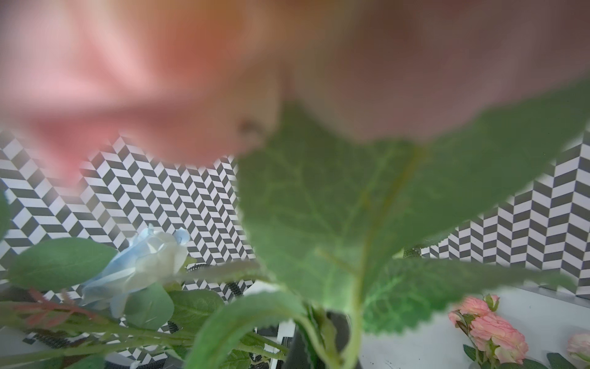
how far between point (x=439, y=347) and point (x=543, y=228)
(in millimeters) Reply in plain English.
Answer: Straight line: 286 mm.
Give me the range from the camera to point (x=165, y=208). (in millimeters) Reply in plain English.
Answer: Close to 586 mm.
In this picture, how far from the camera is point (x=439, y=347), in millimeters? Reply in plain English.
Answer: Point (x=439, y=347) sits about 395 mm away.
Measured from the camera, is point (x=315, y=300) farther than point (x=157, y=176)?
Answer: No.
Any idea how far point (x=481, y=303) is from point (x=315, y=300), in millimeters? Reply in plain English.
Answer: Around 553 mm.
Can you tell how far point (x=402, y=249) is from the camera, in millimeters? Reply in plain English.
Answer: Looks like 68 mm.
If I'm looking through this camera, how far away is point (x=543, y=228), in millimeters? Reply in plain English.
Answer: The depth is 385 mm.
